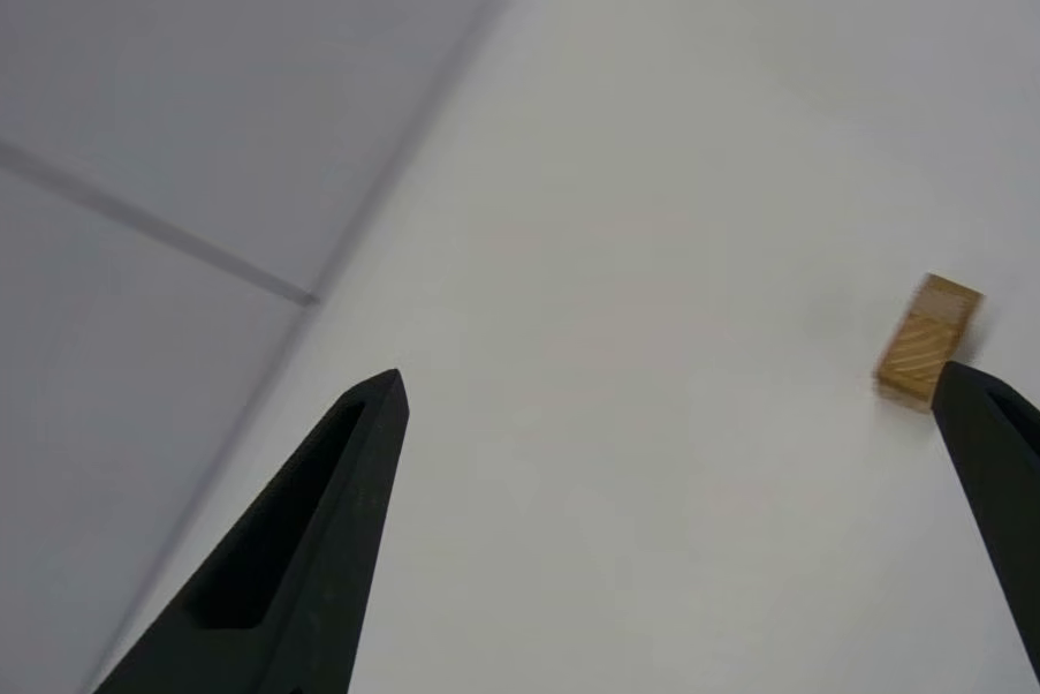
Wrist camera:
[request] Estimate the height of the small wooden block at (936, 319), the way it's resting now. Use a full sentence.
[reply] The small wooden block at (936, 319) stands 5 cm high.
